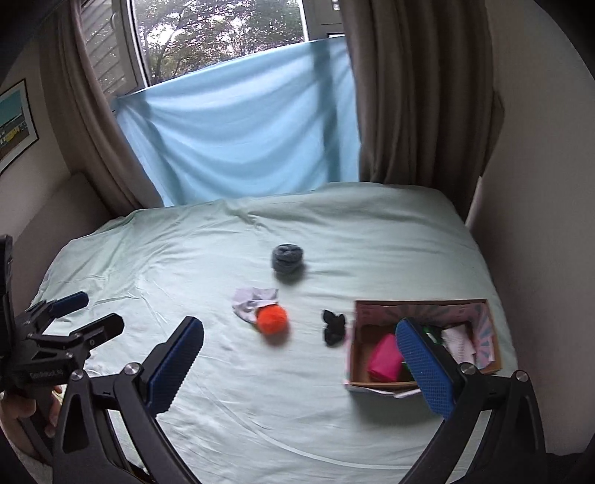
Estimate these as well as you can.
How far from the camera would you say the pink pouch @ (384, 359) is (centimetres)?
38.2 centimetres
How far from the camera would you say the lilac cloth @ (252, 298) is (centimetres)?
58.8 centimetres
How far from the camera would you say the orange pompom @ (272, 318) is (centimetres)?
49.1 centimetres
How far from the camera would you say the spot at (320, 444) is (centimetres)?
32.4 centimetres
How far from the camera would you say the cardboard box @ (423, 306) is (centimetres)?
40.4 centimetres
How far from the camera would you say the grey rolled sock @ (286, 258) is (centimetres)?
59.2 centimetres
